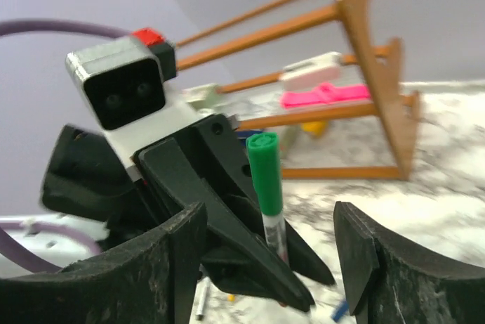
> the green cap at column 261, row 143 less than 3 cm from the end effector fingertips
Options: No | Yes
No
